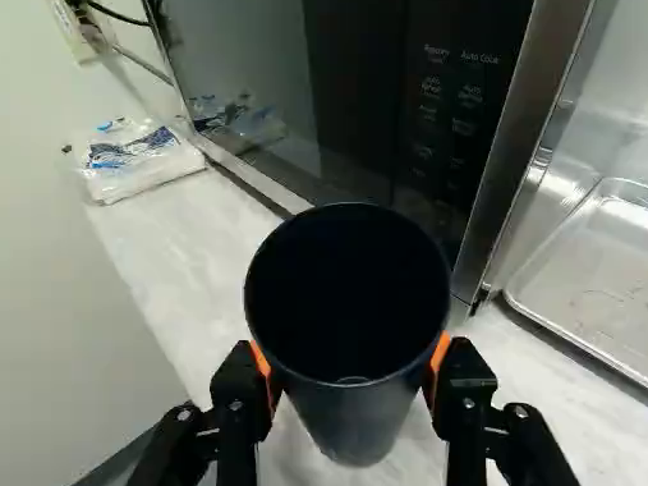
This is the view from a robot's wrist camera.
The microwave located at (x=299, y=78) is at a depth of 26 centimeters.
Given the point at (x=65, y=399) and the tray located at (x=643, y=308), the farther one from the lens is the point at (x=65, y=399).
The estimated distance from the tray located at (x=643, y=308) to the pale counter located at (x=184, y=246) is 50 centimeters.
